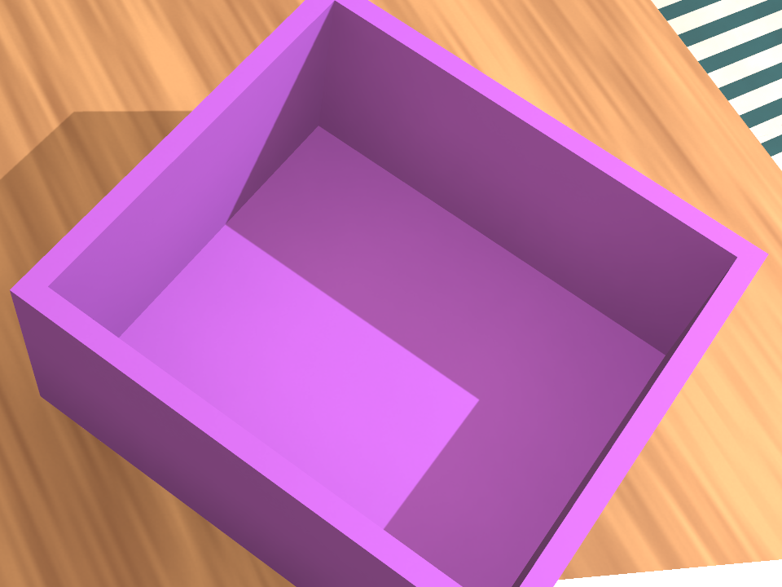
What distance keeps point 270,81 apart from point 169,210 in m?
0.04

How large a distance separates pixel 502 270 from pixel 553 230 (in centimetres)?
2.4

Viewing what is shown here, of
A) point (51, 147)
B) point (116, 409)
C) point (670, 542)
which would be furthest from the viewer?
point (51, 147)

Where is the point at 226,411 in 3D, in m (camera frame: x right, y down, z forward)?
(-0.043, 0.031, 0.337)

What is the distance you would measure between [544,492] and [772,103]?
100.7 centimetres

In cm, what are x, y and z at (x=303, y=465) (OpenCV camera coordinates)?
(-2.3, 4.5, 33.3)

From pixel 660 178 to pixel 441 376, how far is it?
0.329 feet

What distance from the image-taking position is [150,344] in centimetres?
34.4

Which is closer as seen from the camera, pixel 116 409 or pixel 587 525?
pixel 587 525

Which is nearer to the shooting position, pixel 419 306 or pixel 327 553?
pixel 327 553

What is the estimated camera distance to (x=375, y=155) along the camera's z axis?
1.235ft

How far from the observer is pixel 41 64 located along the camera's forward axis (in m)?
0.39

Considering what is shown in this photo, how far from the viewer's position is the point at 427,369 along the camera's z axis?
350 millimetres

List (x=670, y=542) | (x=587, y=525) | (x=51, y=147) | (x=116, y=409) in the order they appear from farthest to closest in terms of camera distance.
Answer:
(x=51, y=147) > (x=670, y=542) > (x=116, y=409) > (x=587, y=525)

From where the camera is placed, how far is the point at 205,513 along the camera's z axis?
322 mm

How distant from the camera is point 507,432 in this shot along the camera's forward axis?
0.34 meters

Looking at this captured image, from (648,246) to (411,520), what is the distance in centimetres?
9.3

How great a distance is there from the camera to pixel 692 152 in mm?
401

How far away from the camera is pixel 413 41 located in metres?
0.33

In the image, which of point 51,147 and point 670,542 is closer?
point 670,542

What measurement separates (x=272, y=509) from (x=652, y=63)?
21.0 cm

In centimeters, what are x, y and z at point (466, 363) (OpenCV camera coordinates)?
(2.1, 1.9, 35.3)

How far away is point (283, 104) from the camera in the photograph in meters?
0.35
